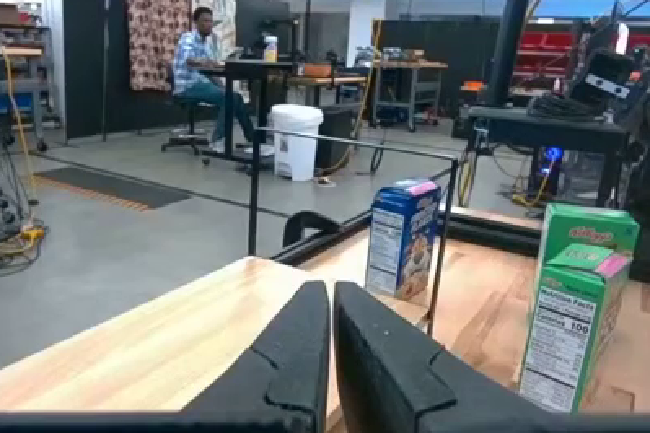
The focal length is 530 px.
* **depth of the blue cereal box near (406, 201):** 0.531 m
* **fingertip-to-green cereal box near (584, 274) distance:** 0.306 m
* **L/R of the blue cereal box near (406, 201) w.r.t. gripper:** right
